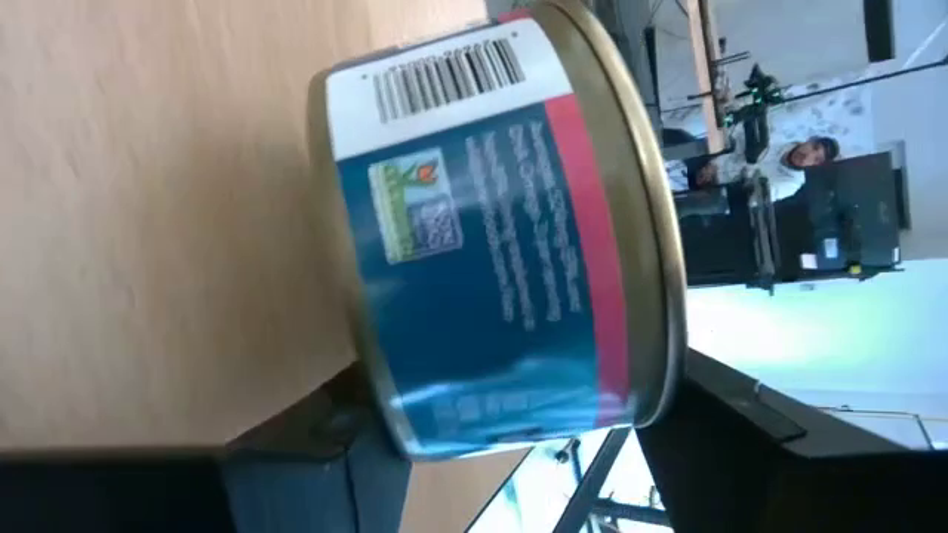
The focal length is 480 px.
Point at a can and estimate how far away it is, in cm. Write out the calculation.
Position in the image: (485, 153)
Edges: (349, 281), (669, 192)
Size in the image = √((669 − 349)² + (281 − 192)²) = 332 px
Real size ≈ 4.6 cm
Distance = focal length × real size ÷ size in the image = 480 × 4.6 ÷ 332 = 6.7 cm
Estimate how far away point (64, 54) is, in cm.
9.5
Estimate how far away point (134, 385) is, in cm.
9.5
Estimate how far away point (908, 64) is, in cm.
282.0
